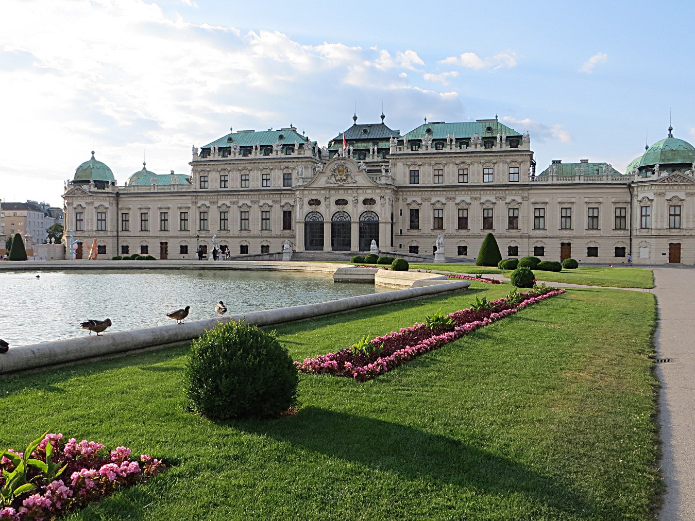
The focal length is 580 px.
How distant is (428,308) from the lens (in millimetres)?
17287

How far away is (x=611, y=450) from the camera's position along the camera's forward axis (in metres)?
6.16

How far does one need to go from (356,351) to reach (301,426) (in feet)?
10.7

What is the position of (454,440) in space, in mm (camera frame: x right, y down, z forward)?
(1121, 1896, 6138)

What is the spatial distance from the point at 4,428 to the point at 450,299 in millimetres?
15914

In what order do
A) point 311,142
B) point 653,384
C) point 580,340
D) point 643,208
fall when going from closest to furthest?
point 653,384 < point 580,340 < point 643,208 < point 311,142

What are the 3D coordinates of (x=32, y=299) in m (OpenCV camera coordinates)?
(-11.91, 1.49, 21.41)

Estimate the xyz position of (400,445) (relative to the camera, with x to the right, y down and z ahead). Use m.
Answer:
(0.53, 1.88, 5.94)

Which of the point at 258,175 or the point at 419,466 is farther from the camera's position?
the point at 258,175

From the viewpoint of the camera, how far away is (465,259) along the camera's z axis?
60.3 meters

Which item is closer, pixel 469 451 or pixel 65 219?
pixel 469 451

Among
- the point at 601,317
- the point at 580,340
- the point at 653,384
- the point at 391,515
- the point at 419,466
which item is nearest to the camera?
the point at 391,515

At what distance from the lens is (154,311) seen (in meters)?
18.1

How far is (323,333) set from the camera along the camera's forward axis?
40.8ft

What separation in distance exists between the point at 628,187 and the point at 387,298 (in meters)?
51.8

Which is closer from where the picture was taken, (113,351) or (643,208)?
(113,351)

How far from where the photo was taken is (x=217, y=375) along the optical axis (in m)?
6.47

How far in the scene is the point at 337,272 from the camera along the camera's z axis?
34380mm

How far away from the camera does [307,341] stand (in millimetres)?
11500

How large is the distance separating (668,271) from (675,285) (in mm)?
19026

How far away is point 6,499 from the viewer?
424 centimetres

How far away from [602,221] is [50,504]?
65104 millimetres

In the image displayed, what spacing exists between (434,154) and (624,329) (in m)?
52.5
